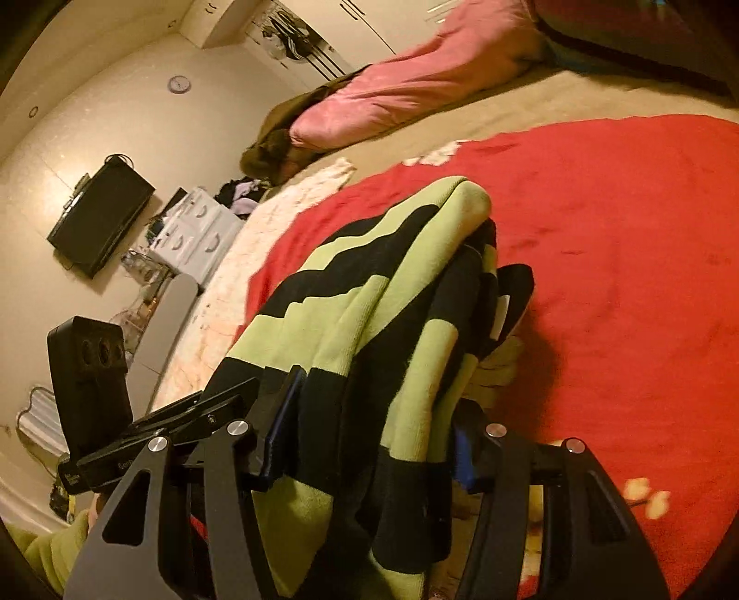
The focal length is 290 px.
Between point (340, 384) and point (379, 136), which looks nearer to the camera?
point (340, 384)

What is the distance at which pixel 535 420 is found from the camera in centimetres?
14.2

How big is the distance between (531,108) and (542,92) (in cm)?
8.0

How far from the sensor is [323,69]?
91.41 inches

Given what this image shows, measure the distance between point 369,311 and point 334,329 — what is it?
1.6 cm

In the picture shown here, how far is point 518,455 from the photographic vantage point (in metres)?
0.06

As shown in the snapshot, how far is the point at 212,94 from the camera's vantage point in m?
1.84

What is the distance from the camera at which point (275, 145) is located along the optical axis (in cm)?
92.8

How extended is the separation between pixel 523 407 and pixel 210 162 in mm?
2540

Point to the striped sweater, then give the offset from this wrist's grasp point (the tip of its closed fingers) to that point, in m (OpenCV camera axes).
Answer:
[369, 323], offset (0.000, -0.029, -0.019)

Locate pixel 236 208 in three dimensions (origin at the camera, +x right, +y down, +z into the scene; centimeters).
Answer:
(-90.2, -65.7, 173.0)

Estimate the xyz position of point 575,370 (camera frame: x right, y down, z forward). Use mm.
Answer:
(132, 43, 140)

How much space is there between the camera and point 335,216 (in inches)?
18.24

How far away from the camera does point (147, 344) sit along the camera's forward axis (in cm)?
121.3

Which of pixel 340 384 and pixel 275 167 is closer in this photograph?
pixel 340 384

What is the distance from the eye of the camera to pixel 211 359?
0.55m

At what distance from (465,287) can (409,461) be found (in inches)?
2.76
